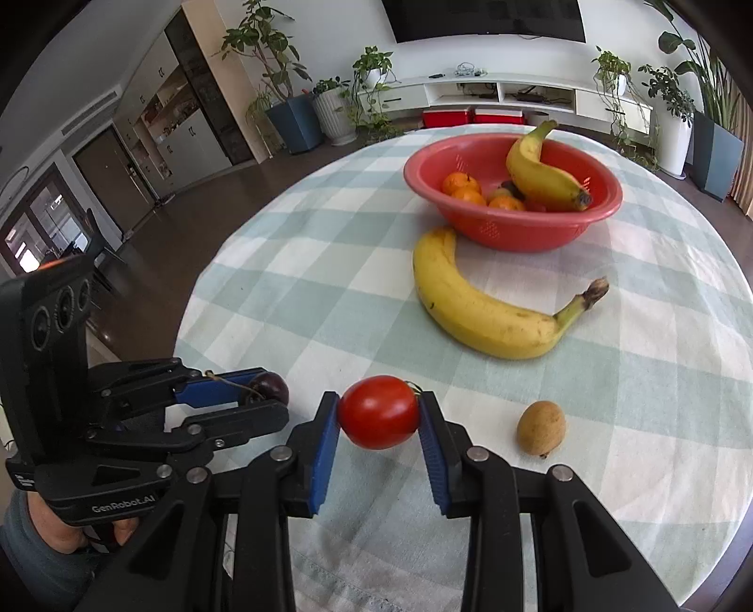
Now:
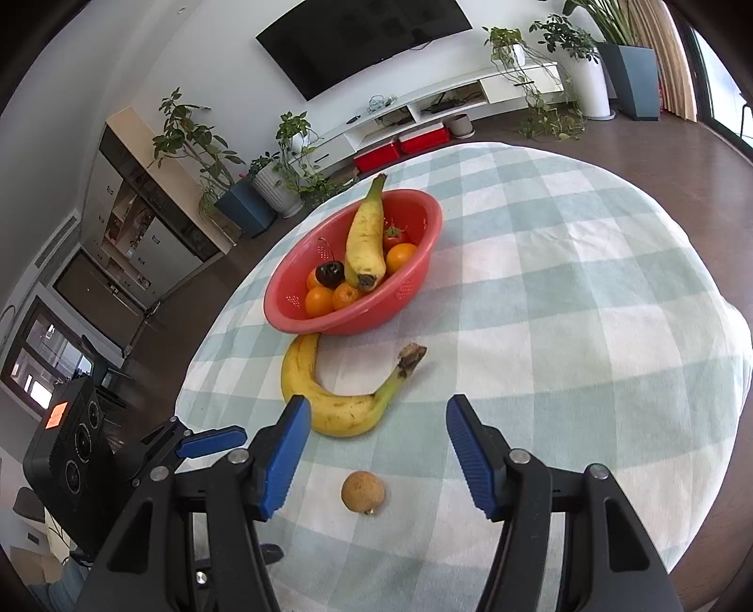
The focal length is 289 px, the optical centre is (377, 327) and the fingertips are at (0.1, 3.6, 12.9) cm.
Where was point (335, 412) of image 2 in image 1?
[518, 322]
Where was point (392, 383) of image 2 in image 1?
[574, 311]
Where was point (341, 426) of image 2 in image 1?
[523, 341]
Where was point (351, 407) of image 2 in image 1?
[538, 322]
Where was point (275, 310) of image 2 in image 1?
[424, 184]
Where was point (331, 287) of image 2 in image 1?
[484, 195]
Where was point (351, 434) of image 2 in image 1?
[520, 356]
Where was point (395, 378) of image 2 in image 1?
[578, 307]
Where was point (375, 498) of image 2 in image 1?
[564, 435]
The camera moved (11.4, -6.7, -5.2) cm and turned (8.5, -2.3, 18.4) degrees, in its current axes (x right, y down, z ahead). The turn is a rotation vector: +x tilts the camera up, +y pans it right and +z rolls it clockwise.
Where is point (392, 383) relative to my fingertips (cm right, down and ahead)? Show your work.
Same point in image 1: (574, 311)
Lens distortion: too large to triangulate
Depth by eye ≈ 20.1 cm
Right of the camera = (x − centre x) × depth / focal length = (392 − 377) × 20.1 / 289 = 1.0 cm
Down from the camera = (y − centre y) × depth / focal length = (383 − 327) × 20.1 / 289 = 3.9 cm
Offset = (right, down, depth) − fingertips = (1.0, 3.9, 20.1) − (0.1, 3.6, 12.9) = (0.9, 0.3, 7.2) cm
Between the fingers? no
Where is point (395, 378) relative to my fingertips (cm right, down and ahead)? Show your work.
Same point in image 1: (578, 307)
Lens distortion: too large to triangulate
Depth by eye ≈ 20.1 cm
Right of the camera = (x − centre x) × depth / focal length = (395 − 377) × 20.1 / 289 = 1.3 cm
Down from the camera = (y − centre y) × depth / focal length = (378 − 327) × 20.1 / 289 = 3.5 cm
Offset = (right, down, depth) − fingertips = (1.3, 3.5, 20.1) − (0.1, 3.6, 12.9) = (1.2, -0.1, 7.2) cm
Between the fingers? no
